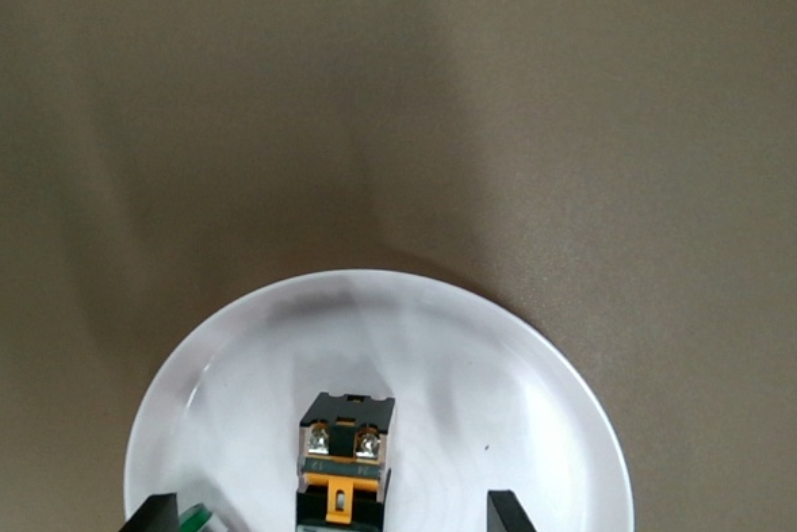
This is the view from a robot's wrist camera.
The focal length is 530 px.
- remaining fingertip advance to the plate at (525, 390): 2.4 cm.
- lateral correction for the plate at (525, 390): Right.
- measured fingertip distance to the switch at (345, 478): 0.8 cm.
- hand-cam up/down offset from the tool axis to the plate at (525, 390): Up by 2.9 cm.
